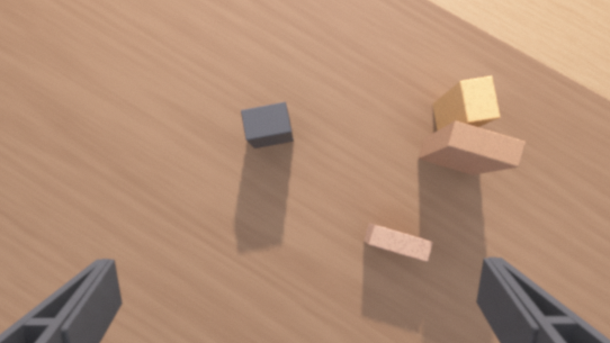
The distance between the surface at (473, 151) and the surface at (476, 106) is 0.042 m.
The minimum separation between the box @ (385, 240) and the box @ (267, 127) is 0.110 m.
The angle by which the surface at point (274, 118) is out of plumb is 90 deg.
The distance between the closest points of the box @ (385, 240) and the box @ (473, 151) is 0.075 m.
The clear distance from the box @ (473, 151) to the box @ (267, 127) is 0.124 m.
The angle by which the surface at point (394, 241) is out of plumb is 90 deg.
